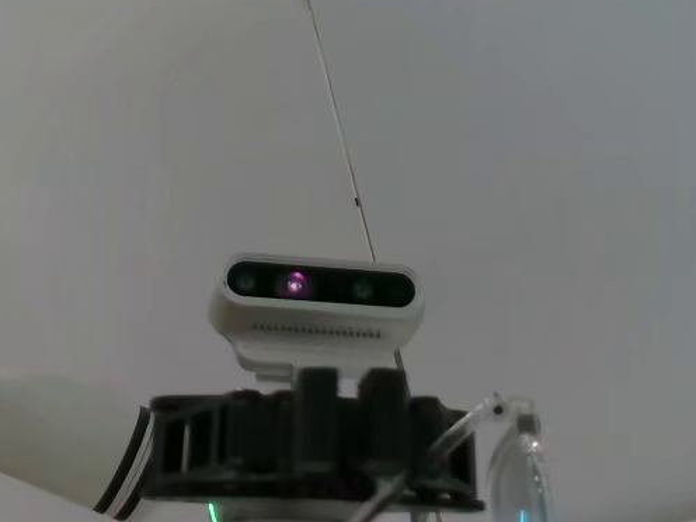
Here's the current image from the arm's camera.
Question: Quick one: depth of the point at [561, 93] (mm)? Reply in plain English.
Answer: Judging by eye, the point at [561, 93] is 791 mm from the camera.

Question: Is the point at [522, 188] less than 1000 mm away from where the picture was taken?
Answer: Yep.

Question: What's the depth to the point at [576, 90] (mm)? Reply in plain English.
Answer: The point at [576, 90] sits 791 mm from the camera.

